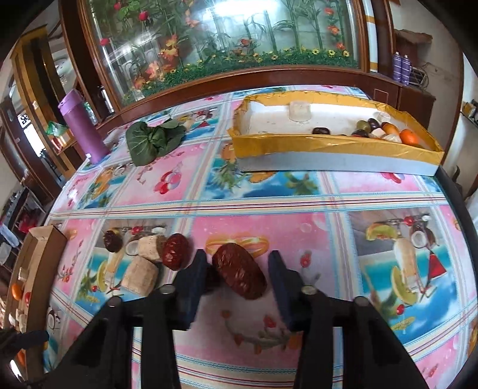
the red date seen at <239, 274> how wide
Give it in inches.
1.1 in

Let me know the depth of the table seen at <299, 194>. Give it in inches.
6.9 in

At what distance from the camera does the red date seen at <239, 274> appear? Give it in inches.
4.6 in

what's the real distance the red date seen at <239, 274> to the smaller dark fruit seen at <213, 277>
Give it in inches.
1.1 in

